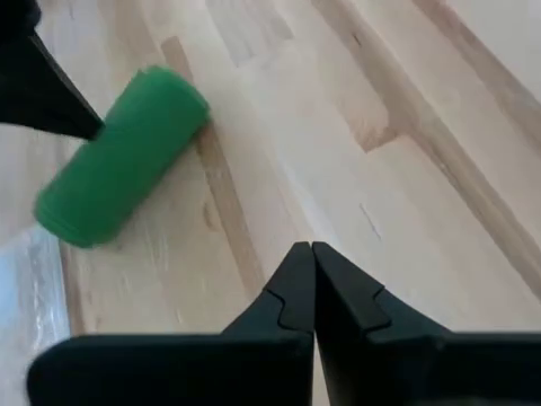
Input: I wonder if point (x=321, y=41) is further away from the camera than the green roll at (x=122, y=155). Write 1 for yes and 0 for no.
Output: 1
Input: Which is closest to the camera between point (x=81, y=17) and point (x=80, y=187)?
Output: point (x=80, y=187)
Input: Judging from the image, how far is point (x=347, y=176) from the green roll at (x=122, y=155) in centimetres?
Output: 12.2
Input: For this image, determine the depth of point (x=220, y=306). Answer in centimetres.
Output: 18.9
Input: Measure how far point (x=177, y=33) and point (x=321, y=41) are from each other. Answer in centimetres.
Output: 11.3
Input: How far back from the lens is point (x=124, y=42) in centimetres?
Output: 28.7
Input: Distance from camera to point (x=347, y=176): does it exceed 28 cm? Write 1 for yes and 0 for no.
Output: 0
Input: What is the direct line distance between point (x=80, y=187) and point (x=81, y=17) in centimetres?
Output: 20.5
